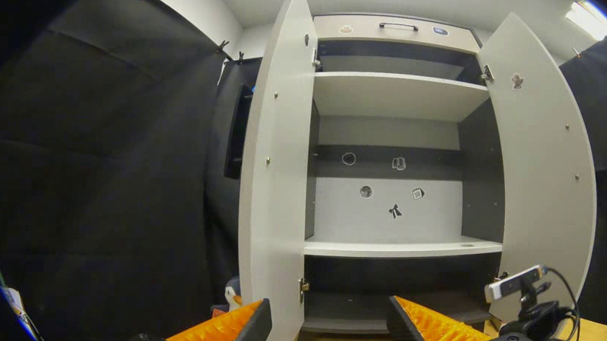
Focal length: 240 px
At what distance from the camera does point (x=249, y=242) appear (millimeters)? 220
Which is closer to where the photo was taken from, point (x=439, y=70) or point (x=349, y=317)? point (x=349, y=317)
What's the 3D distance point (x=439, y=70) to point (x=188, y=339) (millimeters)? 883
Camera distance of point (x=211, y=336) (millimeters)? 82
Estimate the distance from the camera to point (x=188, y=339). Give it in millimeters. 75
